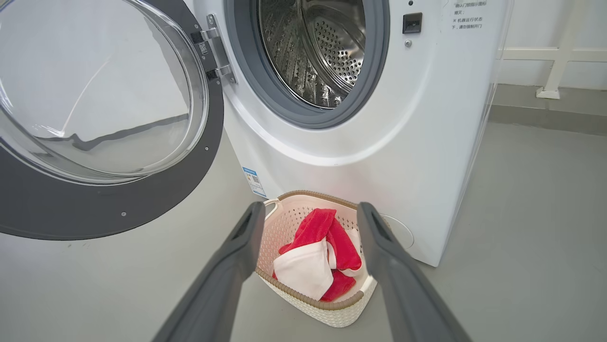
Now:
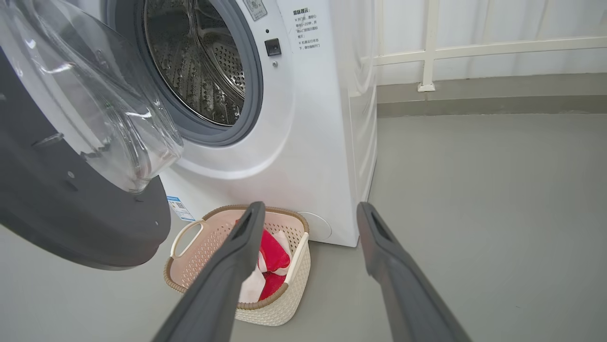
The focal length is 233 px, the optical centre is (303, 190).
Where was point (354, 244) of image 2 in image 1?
[435, 263]
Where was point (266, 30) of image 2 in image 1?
[410, 2]
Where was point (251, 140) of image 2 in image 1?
[350, 127]
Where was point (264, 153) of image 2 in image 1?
[360, 143]
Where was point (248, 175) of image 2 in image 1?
[335, 164]
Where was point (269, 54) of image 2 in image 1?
[404, 31]
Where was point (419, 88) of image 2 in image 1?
[539, 93]
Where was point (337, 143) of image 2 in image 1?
[461, 148]
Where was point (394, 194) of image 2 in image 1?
[490, 214]
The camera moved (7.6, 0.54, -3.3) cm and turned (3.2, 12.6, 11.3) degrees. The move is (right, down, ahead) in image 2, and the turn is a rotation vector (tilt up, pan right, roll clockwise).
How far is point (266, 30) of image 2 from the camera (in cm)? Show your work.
In image 1: (410, 2)
Lens distortion: too large to triangulate
Estimated depth ≈ 34.4 cm
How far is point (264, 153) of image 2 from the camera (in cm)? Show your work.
In image 1: (360, 143)
Lens distortion: small
Corrected for the turn = (360, 143) rotated by (-3.2, -12.6, -11.3) degrees = (299, 152)
Disparity in x = 299 − 264 = 35 px
Pixels from centre = 299 − 303 = -4 px
Depth = (focal length × move right − pixels from centre × move ahead) ÷ disparity = (233 × 7.6 − (-4) × (-3.3)) ÷ 35 = (1770.8 − 13.2) ÷ 35 = 1757.6 ÷ 35 = 50.2 cm
